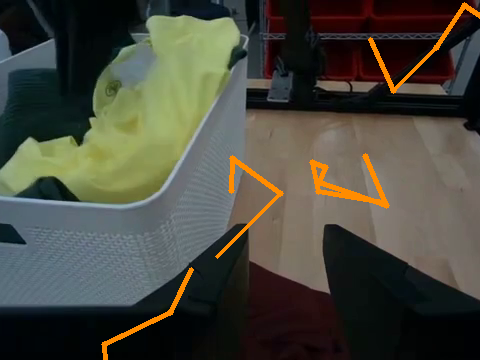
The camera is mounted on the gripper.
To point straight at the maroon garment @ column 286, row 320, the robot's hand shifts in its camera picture down.
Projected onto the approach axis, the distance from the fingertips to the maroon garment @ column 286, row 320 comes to 7.1 in.
